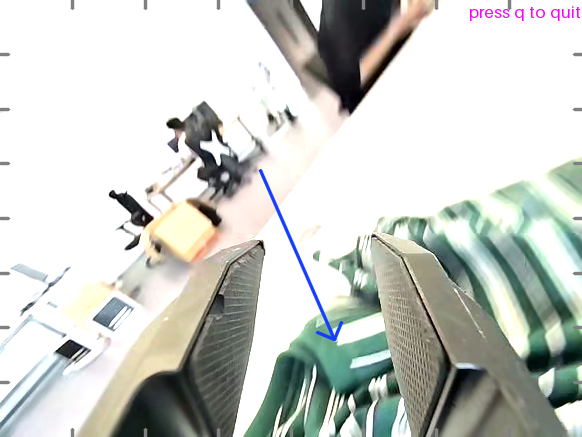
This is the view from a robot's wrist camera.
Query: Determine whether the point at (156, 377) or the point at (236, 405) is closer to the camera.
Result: the point at (156, 377)
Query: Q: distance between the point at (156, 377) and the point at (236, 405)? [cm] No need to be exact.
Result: 3 cm
